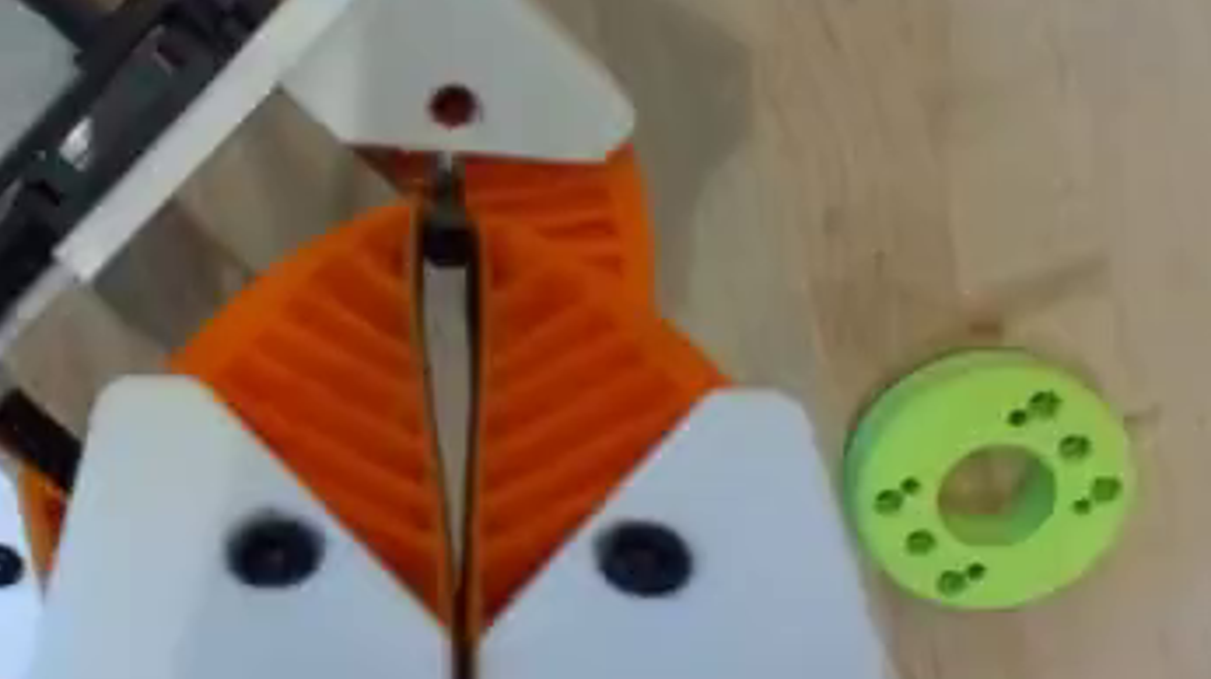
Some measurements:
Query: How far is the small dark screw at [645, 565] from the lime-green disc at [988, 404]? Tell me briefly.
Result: approx 34.3cm
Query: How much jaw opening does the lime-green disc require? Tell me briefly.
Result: Somewhere near 9.0cm.
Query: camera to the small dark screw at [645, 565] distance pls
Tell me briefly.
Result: Close to 11.8cm.
